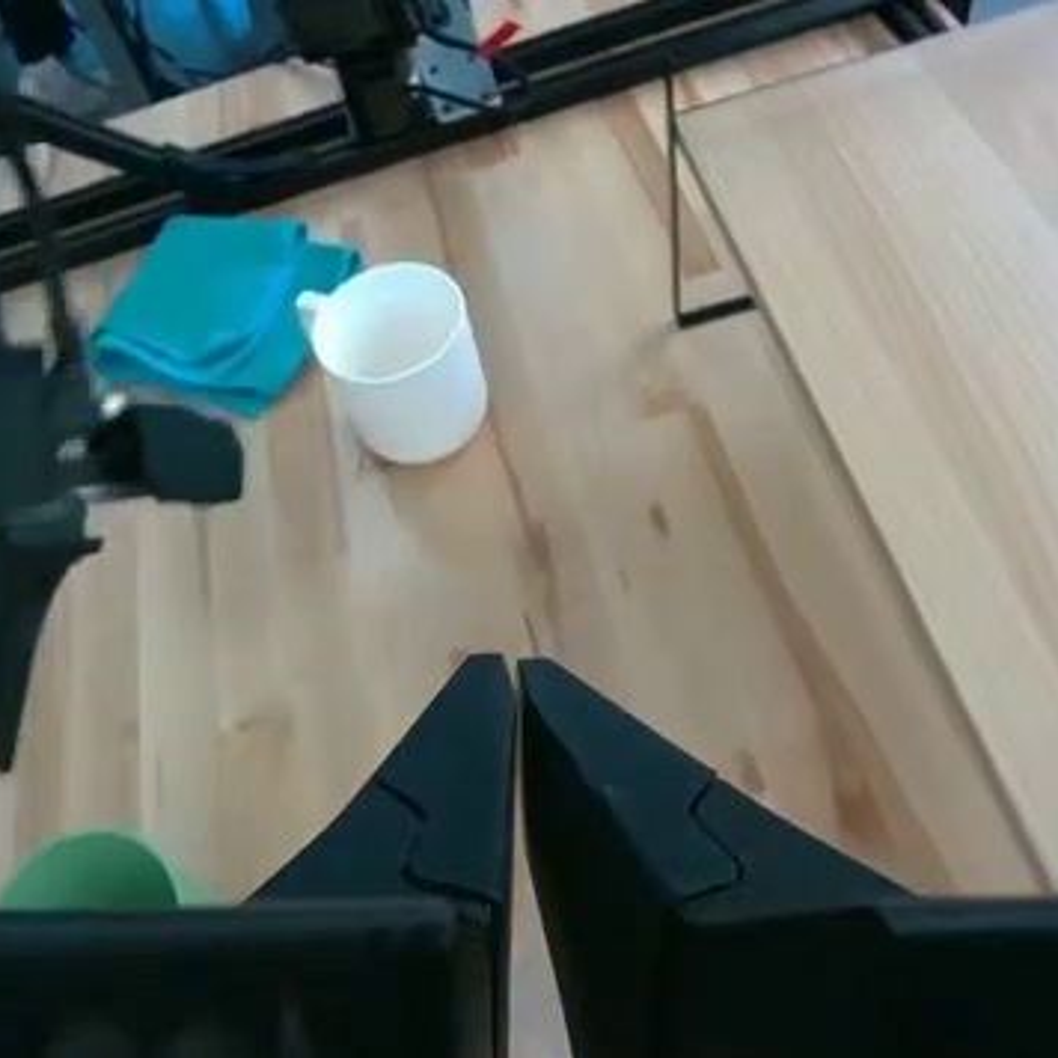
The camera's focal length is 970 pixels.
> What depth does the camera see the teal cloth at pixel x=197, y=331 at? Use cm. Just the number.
66.5
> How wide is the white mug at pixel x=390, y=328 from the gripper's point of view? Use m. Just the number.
0.076
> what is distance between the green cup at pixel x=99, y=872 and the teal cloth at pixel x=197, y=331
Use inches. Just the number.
15.6
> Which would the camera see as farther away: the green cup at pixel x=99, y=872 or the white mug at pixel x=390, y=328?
white mug
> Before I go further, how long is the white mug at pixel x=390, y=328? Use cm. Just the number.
11.3
